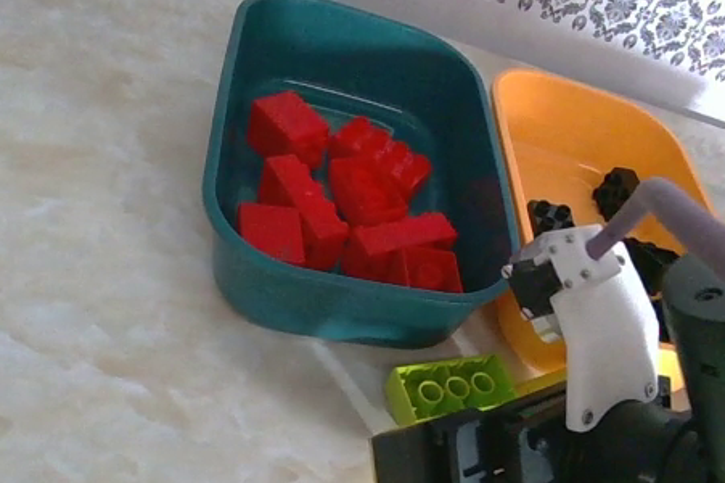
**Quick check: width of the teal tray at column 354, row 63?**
163 millimeters

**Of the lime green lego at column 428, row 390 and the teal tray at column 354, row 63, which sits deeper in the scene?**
the teal tray

